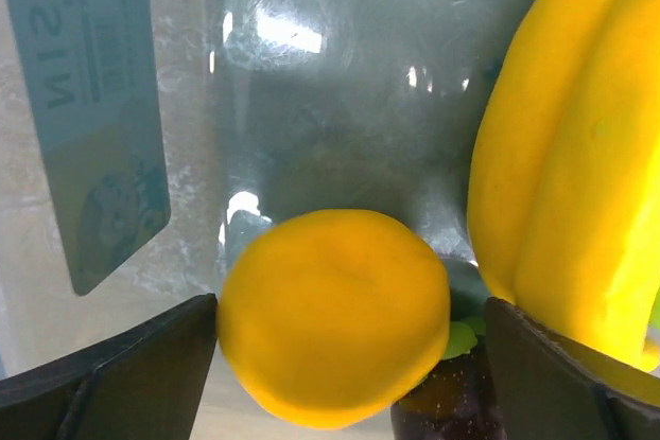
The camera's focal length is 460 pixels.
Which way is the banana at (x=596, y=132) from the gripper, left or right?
right
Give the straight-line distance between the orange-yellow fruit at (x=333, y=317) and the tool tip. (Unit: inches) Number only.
0.7
